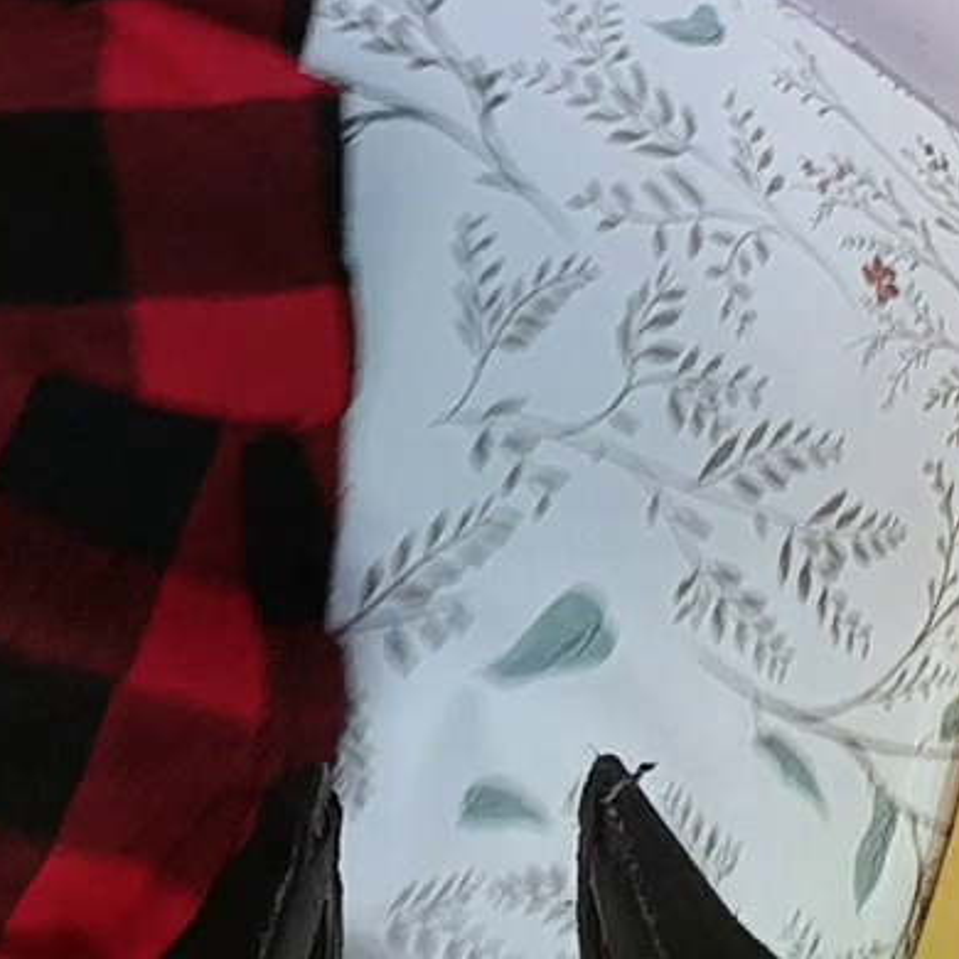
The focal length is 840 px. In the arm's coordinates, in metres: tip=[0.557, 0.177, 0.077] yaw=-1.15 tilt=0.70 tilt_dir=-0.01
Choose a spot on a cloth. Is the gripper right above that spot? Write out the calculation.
Cloth: pixel (3, 308)
Going straight down, the gripper lands at: (345, 692)
Error right in the image ≈ -0.066 m
Error up in the image ≈ 0.072 m
Image right, in the arm's axes = (cos(yaw), sin(yaw)) = (cos(-1.15), sin(-1.15)) = (0.408, -0.913)
Image up, in the arm's axes = (-sin(yaw), cos(yaw)) = (0.913, 0.408)
Move = error right * image right + error up * image up = -0.066 * (0.408, -0.913) + 0.072 * (0.913, 0.408) = (0.039, 0.090) m
Goal = tip + move = (0.557, 0.177) + (0.039, 0.090) = (0.596, 0.267) m
Distance to move = sqrt(0.039^2 + 0.090^2) = 0.098 m
Lined up (within 0.02 m)? 0.098 >= 0.02, so no
